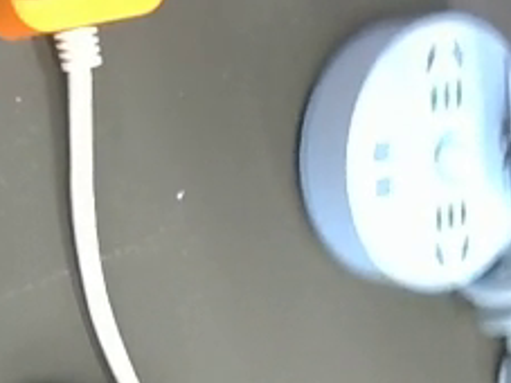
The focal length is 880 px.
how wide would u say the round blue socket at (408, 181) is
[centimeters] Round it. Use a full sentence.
The true width of the round blue socket at (408, 181) is 8 cm.
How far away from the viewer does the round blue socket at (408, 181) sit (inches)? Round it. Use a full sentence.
From where the picture was taken, the round blue socket at (408, 181) is about 13 in away.
